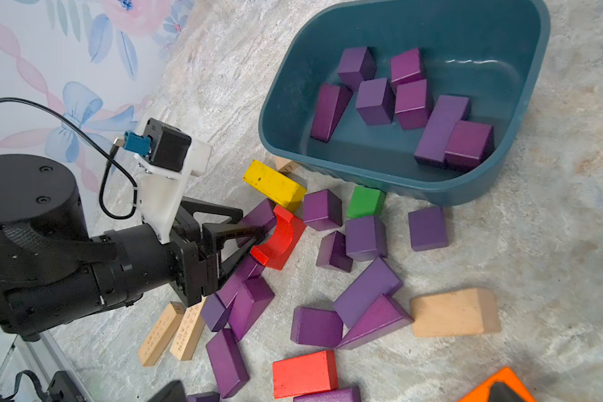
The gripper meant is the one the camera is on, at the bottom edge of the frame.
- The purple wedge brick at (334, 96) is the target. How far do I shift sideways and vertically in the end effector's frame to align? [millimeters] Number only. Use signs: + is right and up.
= -14, 53
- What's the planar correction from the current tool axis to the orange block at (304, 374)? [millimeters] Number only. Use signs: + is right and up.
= -38, -154
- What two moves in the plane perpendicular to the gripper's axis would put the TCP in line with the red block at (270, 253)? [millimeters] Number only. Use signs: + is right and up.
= -82, -88
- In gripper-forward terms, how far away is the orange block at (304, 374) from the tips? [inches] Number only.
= 5.2
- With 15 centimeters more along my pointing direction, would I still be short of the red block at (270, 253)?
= Yep.
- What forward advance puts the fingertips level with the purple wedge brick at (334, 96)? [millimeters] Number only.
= 314
